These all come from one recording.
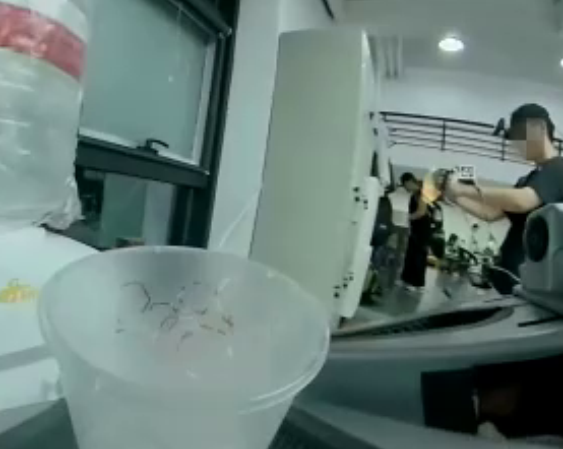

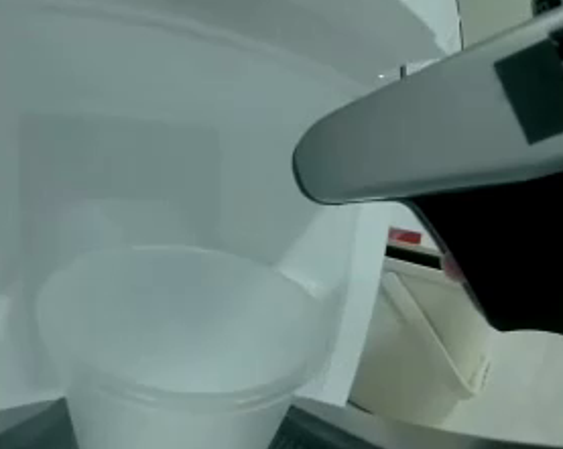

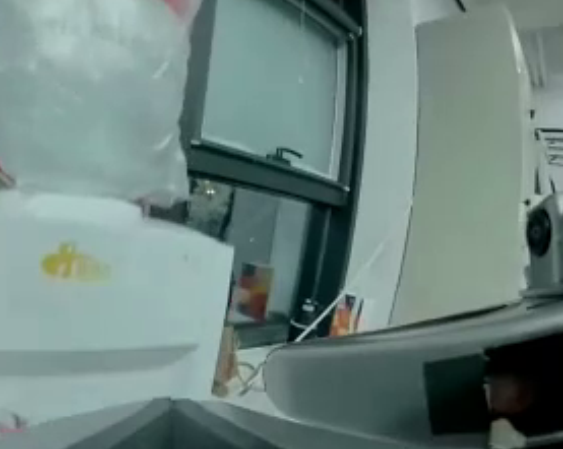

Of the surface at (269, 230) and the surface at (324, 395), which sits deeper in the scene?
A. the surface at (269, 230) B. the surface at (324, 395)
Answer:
A
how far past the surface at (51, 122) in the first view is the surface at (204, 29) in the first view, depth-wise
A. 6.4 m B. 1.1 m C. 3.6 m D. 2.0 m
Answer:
B
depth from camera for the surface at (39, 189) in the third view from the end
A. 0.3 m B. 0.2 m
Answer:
A
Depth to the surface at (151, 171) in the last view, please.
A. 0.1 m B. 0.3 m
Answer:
B
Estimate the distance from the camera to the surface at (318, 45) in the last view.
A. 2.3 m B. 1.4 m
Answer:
B
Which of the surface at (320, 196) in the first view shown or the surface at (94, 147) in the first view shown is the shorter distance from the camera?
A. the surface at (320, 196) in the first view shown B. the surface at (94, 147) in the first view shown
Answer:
B
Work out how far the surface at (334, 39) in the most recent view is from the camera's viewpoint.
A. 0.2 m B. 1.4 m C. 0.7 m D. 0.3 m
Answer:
B
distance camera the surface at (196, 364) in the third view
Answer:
0.3 m
